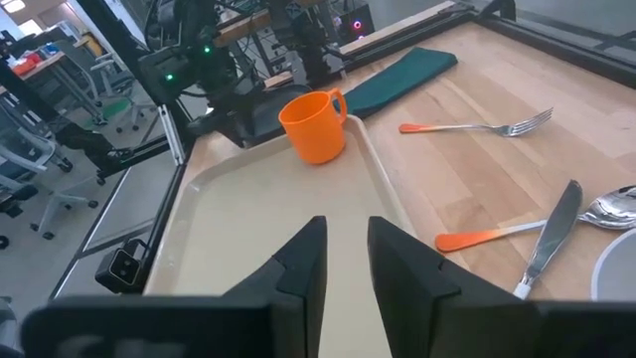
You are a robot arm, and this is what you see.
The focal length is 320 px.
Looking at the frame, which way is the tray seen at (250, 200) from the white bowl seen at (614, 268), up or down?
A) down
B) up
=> B
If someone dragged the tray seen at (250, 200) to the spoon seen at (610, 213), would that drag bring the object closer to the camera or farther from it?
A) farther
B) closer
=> B
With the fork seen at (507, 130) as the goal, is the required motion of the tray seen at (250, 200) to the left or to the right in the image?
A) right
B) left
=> A
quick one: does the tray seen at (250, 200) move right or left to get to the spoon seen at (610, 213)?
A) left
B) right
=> B
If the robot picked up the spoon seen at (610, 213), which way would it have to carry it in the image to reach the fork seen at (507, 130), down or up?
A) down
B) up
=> B
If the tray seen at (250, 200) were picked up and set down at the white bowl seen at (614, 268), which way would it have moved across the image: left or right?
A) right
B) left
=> A
